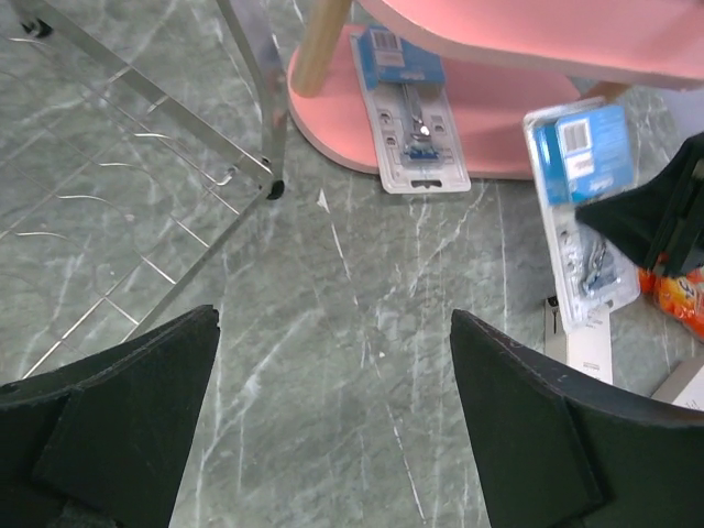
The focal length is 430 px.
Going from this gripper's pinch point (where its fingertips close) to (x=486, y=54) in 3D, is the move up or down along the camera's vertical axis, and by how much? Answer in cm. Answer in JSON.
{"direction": "up", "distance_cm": 16.4}

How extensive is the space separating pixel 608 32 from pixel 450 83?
18.4cm

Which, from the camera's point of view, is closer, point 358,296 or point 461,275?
point 358,296

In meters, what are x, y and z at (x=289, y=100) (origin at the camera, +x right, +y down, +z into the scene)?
(-0.061, -0.167, 0.431)

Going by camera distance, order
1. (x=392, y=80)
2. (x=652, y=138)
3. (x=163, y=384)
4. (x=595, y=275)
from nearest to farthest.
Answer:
1. (x=163, y=384)
2. (x=595, y=275)
3. (x=392, y=80)
4. (x=652, y=138)

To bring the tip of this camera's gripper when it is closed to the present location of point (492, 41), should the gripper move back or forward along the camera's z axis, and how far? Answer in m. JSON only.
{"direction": "forward", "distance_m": 0.141}

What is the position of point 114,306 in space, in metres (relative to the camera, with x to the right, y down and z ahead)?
(-0.192, 0.032, 0.348)

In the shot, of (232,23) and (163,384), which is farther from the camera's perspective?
(232,23)

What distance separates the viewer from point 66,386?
0.258 ft

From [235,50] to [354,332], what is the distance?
32.3 centimetres

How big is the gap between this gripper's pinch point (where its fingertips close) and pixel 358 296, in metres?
0.267

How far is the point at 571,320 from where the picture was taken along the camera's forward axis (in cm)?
37.9

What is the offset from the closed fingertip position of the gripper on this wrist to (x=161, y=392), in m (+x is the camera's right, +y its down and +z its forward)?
(-0.041, 0.013, -0.044)

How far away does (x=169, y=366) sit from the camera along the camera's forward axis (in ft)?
0.361

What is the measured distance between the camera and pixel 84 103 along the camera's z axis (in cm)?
38.9

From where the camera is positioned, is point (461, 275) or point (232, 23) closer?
point (232, 23)

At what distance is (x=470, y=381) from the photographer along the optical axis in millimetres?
126

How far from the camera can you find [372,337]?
0.408m

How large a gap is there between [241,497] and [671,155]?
728 millimetres

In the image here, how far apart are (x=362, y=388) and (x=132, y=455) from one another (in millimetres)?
312

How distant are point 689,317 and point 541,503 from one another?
0.563 m

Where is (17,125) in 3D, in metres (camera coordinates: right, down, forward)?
(-0.286, -0.121, 0.365)

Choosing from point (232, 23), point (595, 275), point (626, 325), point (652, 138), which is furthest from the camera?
point (652, 138)

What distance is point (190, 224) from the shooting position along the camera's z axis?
1.269 ft

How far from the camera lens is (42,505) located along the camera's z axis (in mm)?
69

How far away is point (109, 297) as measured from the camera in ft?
1.144
